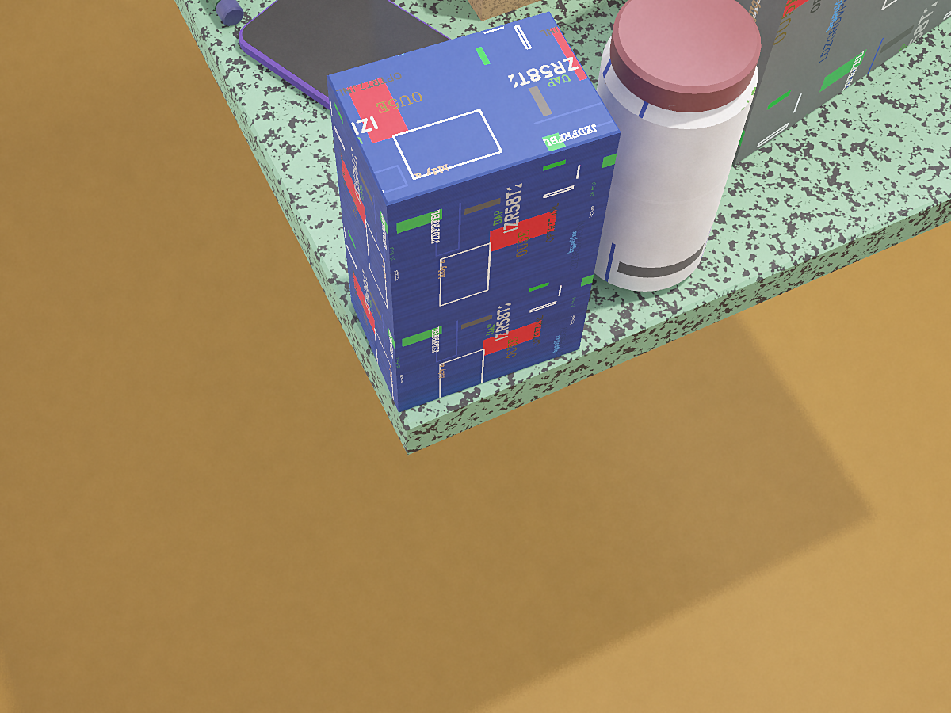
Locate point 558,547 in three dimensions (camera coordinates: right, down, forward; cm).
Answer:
(9.0, 20.8, 139.4)

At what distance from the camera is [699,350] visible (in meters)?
1.521

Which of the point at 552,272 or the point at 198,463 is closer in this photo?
the point at 552,272

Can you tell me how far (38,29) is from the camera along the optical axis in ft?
5.725

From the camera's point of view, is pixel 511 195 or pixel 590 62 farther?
pixel 590 62

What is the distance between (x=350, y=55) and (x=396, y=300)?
22.8 cm

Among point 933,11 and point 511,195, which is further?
point 933,11

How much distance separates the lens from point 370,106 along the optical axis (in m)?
0.470

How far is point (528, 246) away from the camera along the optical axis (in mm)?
509

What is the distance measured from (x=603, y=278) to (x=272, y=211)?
3.435 ft

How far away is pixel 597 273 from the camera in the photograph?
618 millimetres

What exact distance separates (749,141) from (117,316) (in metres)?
1.041

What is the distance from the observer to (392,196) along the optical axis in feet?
1.476

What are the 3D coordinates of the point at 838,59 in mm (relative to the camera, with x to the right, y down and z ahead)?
(184, -151, 651)

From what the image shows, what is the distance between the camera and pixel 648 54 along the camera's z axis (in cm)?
50.4

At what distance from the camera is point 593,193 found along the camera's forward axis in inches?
19.50

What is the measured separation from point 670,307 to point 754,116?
10.5cm
